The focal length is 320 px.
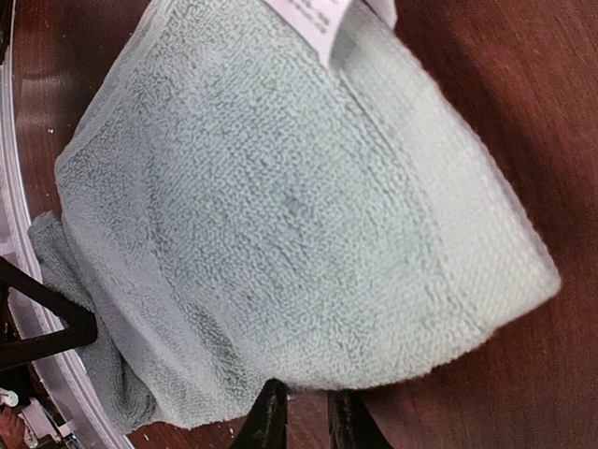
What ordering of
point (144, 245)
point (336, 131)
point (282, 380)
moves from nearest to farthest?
point (336, 131) < point (282, 380) < point (144, 245)

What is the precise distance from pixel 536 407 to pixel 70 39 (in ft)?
0.917

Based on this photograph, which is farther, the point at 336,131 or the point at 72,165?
the point at 72,165

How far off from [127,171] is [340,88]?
0.086 meters

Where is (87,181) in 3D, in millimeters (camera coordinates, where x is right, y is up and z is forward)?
(-92, 18, 112)

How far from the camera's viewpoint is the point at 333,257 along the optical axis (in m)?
0.075

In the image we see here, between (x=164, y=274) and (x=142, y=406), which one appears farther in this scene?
(x=142, y=406)

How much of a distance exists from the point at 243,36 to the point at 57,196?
0.187 metres

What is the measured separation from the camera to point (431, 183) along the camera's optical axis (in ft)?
0.196

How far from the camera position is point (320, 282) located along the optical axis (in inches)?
3.08

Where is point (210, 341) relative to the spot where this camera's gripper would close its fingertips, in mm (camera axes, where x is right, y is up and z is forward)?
(-34, 13, 10)

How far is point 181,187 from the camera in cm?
9.5

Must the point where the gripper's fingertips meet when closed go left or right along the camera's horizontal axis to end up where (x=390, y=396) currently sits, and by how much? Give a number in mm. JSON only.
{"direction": "right", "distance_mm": 25}

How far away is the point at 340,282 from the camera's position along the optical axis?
7.6cm

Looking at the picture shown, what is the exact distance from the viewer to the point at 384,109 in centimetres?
6.2

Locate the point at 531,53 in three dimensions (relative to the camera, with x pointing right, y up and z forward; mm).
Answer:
(50, 37, 51)

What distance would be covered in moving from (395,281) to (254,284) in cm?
4.0

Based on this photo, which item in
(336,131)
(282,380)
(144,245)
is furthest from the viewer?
(144,245)

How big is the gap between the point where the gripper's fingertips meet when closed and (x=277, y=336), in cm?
2.4

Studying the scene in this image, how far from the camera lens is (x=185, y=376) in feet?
0.372

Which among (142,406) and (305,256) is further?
(142,406)

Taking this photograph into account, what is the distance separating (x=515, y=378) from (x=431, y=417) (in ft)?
0.096

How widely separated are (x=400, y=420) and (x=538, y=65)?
107mm

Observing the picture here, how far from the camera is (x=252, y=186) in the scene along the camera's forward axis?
8.2 centimetres

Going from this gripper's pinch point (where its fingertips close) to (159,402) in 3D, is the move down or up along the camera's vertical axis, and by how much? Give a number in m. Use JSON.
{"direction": "down", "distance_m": 0.035}

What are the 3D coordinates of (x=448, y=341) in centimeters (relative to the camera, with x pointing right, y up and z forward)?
(3.2, -2.7, 6.3)

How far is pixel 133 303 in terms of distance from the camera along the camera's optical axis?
120mm
